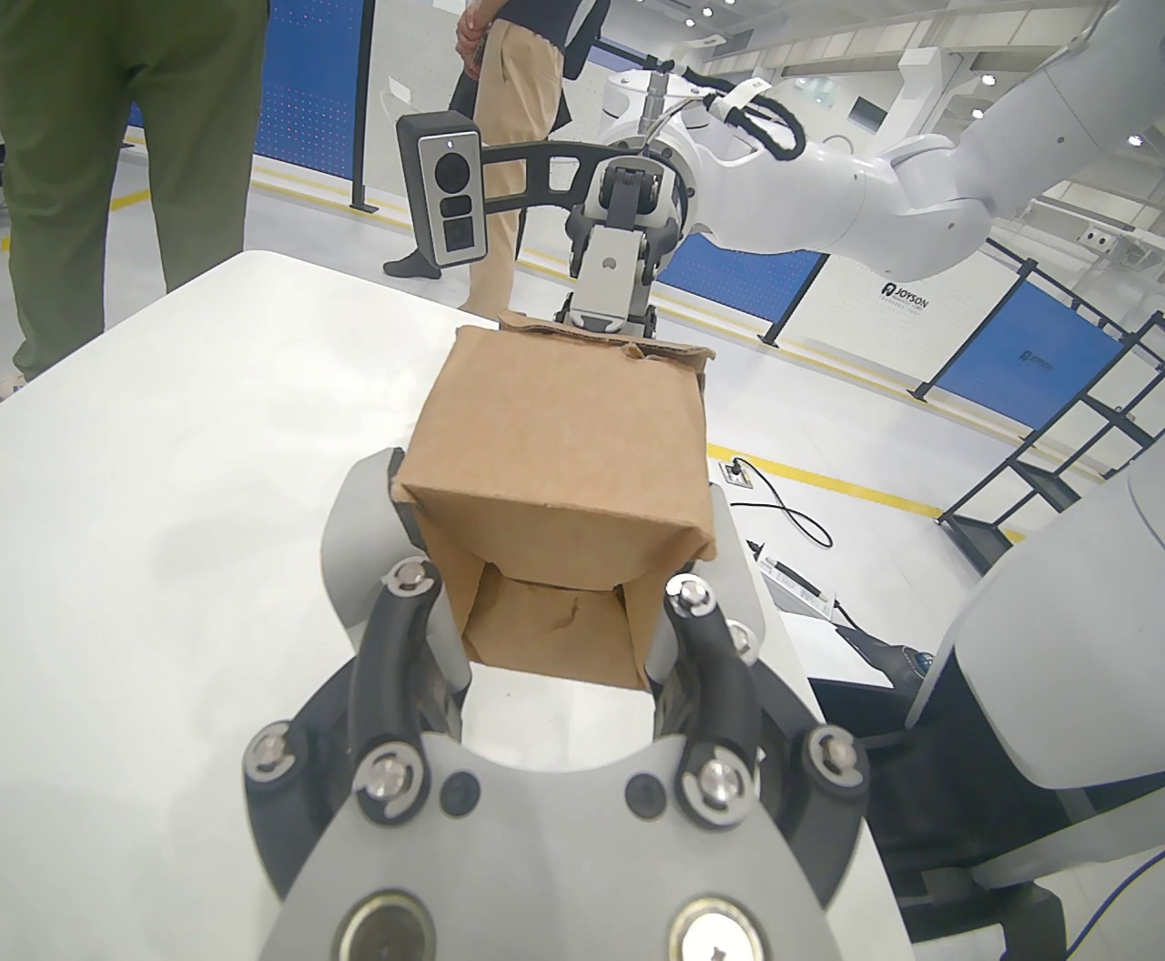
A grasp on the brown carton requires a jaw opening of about 0.07 meters.
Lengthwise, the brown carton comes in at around 0.11 meters.
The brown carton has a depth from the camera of 0.10 meters.
